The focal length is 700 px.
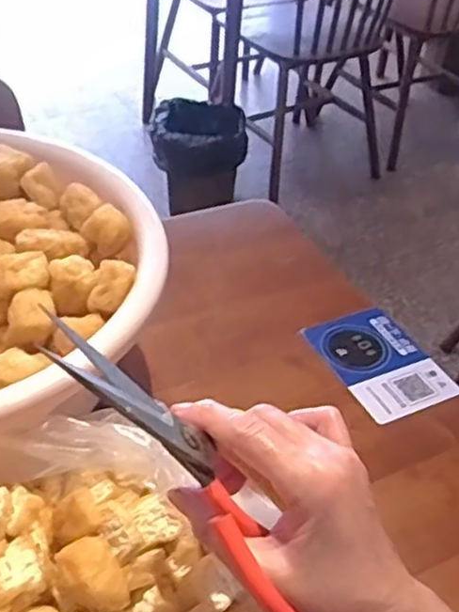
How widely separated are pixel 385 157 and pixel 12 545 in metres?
2.530

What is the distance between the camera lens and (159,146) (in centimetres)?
215.7

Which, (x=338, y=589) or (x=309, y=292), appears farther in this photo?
(x=309, y=292)

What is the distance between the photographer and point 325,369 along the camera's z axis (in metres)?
0.609

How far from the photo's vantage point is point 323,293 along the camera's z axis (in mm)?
686

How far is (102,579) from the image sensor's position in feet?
1.158

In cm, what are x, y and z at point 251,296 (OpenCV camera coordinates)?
(2.1, -0.8, 66.4)

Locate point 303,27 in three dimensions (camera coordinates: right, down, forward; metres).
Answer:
(0.220, -0.815, 2.182)

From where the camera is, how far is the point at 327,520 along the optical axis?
304 millimetres

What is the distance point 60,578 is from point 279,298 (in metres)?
0.372

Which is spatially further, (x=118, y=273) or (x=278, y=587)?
(x=118, y=273)

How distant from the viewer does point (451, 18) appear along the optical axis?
8.435ft

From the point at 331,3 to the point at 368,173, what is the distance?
0.665 metres

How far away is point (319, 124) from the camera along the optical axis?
2841mm

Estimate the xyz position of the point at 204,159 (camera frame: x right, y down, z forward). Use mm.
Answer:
(-74, -440, 2201)

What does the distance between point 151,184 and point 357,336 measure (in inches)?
73.51

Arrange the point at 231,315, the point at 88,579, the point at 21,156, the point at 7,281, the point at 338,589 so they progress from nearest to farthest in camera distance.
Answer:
the point at 338,589, the point at 88,579, the point at 7,281, the point at 21,156, the point at 231,315

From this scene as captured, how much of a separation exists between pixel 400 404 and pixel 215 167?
5.661 ft

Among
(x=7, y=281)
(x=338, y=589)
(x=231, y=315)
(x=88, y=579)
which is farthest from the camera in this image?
(x=231, y=315)

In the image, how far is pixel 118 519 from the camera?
1.233 feet

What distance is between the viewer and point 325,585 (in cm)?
30.3

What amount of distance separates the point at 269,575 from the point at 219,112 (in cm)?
198.4
